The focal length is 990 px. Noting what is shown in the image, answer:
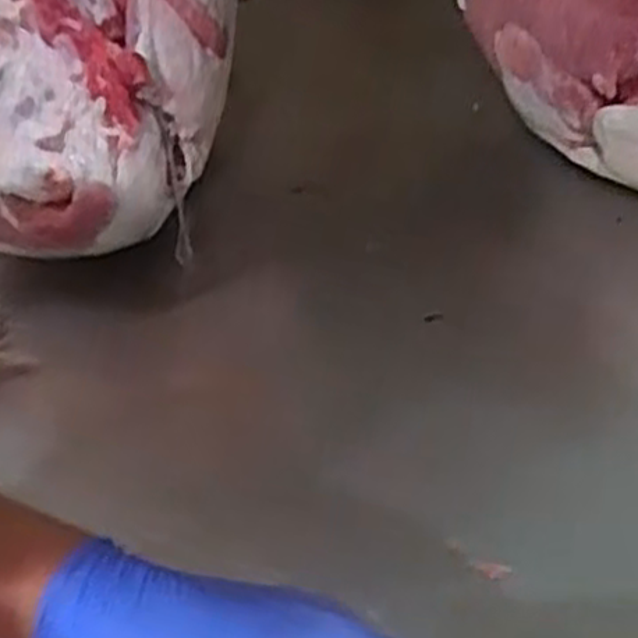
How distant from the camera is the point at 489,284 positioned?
90.1 cm

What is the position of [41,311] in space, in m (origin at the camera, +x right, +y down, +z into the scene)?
(-0.235, -0.004, 0.882)

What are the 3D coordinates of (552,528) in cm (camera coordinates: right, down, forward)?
(23.6, 21.3, 96.7)

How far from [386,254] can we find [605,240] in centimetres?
23.2

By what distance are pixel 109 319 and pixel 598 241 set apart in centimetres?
42.2

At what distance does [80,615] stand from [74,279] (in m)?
0.562

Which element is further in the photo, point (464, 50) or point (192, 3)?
point (464, 50)

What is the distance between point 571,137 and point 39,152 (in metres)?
0.404

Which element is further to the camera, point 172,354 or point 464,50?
point 464,50

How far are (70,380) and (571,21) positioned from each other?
0.518 meters

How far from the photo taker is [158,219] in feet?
2.787

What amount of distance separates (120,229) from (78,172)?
0.056 metres

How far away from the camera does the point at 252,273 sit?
834 mm

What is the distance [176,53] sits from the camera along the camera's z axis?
80.0cm

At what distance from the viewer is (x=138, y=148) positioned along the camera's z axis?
784mm

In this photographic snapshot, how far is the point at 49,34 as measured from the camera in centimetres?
77.3

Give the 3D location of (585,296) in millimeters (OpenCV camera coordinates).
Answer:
(233, -20, 848)

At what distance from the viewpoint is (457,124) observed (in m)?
0.989

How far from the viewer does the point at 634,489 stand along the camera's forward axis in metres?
0.954

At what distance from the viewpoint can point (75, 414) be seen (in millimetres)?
918
